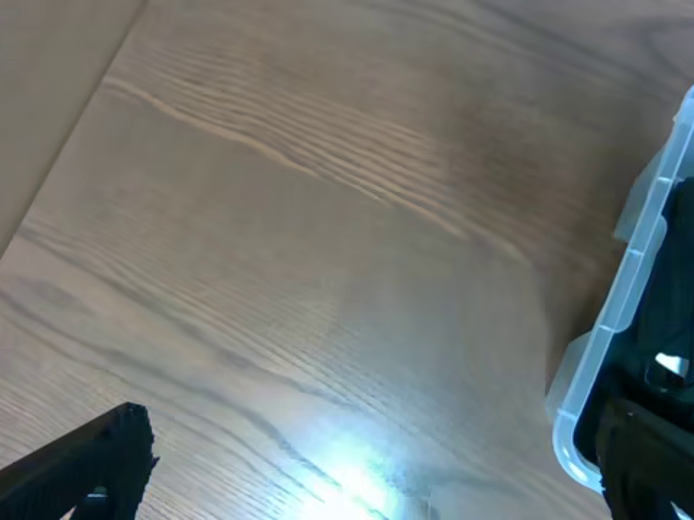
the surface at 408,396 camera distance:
419 millimeters
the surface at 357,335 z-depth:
438 millimeters
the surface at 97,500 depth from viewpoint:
86 millimeters
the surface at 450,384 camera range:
414 millimeters
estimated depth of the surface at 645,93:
428 millimeters
